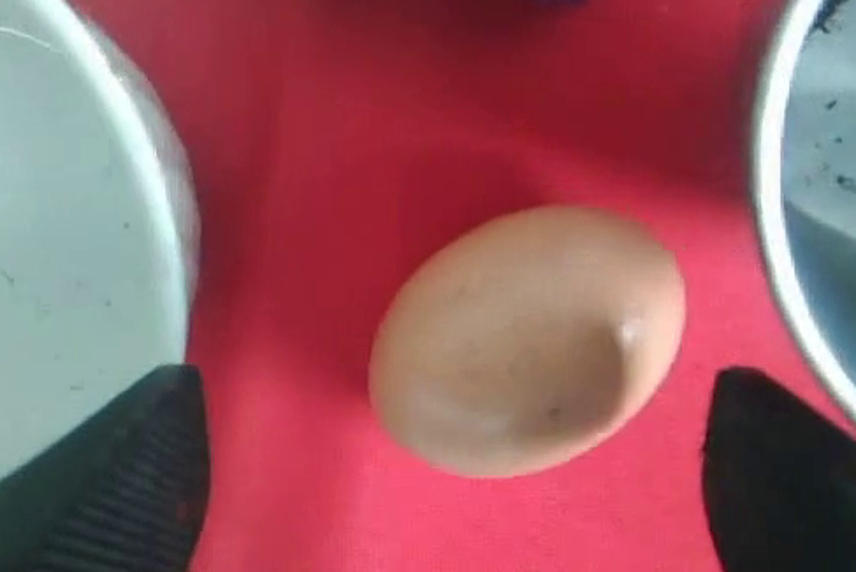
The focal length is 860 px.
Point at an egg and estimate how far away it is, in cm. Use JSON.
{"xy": [528, 337], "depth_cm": 13.8}
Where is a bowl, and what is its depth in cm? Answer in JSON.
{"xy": [0, 240], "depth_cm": 18.3}
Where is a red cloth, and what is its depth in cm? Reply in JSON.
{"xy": [422, 64], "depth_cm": 16.5}
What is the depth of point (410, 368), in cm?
14.4
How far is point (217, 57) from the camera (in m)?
0.172
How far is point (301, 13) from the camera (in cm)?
16.7
